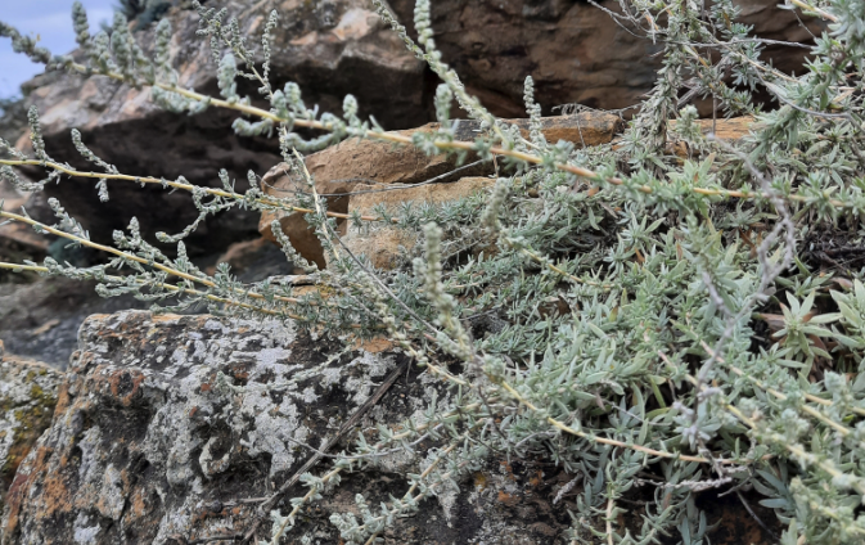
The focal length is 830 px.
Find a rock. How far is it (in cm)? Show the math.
Location: (400, 169)
Endpoints: (261, 215), (618, 117)
Span in the image = √((618 - 261)² + (215 - 117)²) = 370 px
Physical span ≈ 30.0 cm
Depth = focal length · physical span / span in the image = 830 · 30.0 / 370 = 67.3 cm
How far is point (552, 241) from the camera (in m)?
0.477
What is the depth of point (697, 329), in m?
0.392
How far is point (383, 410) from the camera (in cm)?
46.6
